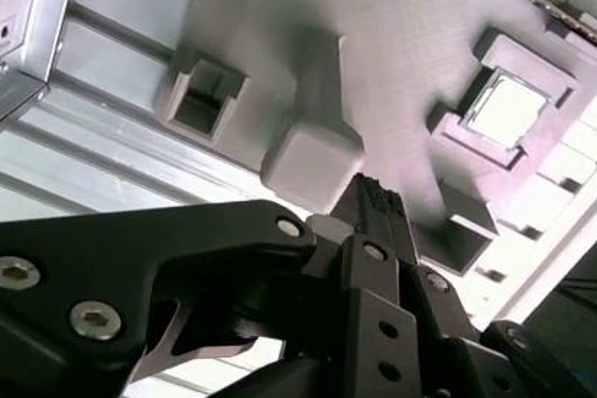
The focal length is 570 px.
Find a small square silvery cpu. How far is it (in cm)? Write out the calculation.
Position in the image: (506, 109)
Edges: (487, 139), (524, 82)
Size in the image = sqrt((524 - 487)^2 + (139 - 82)^2) = 68 px
Actual size ≈ 3.6 cm
Depth = focal length * actual size / size in the image = 570 * 3.6 / 68 = 30.2 cm
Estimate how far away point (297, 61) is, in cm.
31.2
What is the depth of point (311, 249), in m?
0.118
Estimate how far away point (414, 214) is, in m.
0.368
